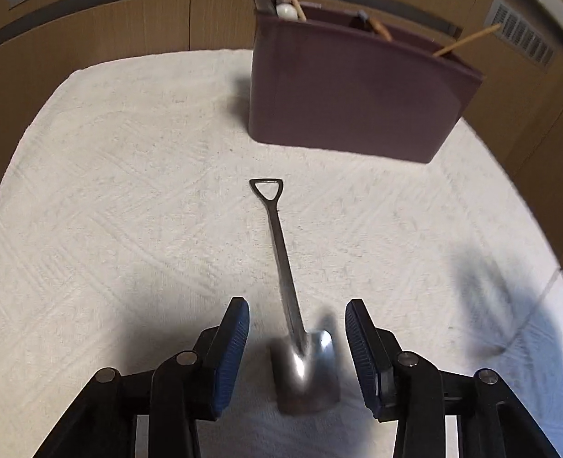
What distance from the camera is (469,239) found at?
0.641 ft

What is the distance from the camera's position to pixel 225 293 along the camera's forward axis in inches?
5.77

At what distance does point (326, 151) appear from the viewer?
22.7 centimetres

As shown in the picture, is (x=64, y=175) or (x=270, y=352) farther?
(x=64, y=175)

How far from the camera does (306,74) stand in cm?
17.0

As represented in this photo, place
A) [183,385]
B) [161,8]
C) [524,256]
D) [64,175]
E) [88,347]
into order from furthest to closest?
[161,8], [524,256], [64,175], [88,347], [183,385]

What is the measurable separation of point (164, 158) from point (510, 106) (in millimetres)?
746

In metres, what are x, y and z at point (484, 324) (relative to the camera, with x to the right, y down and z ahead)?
(0.142, 0.068, 0.153)

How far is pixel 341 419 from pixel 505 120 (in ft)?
2.499

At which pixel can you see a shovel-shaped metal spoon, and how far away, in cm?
(282, 268), 16.0 cm

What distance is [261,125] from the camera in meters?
0.208

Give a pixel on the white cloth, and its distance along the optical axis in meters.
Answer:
(112, 241), 0.152 meters

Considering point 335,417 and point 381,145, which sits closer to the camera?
point 335,417

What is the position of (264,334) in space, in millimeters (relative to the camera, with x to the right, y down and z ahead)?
(-9, 54, 137)

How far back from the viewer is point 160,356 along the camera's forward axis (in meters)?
0.122

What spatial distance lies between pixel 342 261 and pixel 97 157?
0.673ft

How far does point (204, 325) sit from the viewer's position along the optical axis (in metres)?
0.135

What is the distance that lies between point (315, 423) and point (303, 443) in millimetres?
12

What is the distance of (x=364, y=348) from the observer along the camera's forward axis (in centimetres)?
8.3
